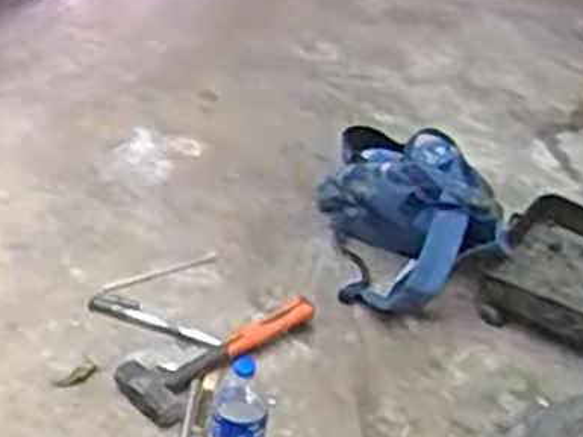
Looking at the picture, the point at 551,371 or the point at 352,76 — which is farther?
the point at 352,76

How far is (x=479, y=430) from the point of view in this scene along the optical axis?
160.5 cm

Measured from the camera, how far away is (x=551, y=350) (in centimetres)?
180.5

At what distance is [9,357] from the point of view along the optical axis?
1.558 m

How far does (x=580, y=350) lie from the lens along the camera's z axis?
1790 mm

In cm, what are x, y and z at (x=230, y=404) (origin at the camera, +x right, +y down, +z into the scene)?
(-8.3, 25.5, 131.0)

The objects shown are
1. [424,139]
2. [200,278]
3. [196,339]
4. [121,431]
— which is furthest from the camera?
[424,139]

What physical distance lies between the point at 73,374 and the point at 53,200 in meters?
0.562

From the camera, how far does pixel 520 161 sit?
2452 mm

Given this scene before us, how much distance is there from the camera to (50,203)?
6.503 feet

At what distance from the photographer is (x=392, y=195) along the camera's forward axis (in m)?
1.888

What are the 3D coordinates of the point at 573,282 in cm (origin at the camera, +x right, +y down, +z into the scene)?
(52.4, 12.2, 190.5)

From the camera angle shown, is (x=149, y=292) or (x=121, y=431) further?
(x=149, y=292)

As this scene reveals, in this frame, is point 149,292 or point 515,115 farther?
point 515,115

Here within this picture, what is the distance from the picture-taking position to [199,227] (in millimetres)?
1925

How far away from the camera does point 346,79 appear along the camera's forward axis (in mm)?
2731

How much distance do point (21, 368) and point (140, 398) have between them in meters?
0.214

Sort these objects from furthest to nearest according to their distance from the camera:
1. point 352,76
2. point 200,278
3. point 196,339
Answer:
point 352,76, point 200,278, point 196,339

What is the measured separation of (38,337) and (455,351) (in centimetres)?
73.0

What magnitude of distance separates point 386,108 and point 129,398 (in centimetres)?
134.0

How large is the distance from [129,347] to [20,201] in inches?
21.45

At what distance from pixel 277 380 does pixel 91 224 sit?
0.592 meters

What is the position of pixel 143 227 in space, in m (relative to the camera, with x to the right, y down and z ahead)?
(-0.297, 0.018, 1.910)
